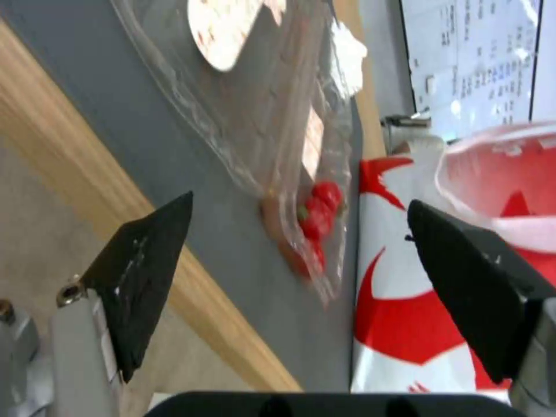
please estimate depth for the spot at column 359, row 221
It's roughly 432 millimetres from the lens.

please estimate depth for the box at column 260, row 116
It's roughly 200 millimetres from the lens.

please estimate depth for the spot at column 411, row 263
It's roughly 330 millimetres from the lens.

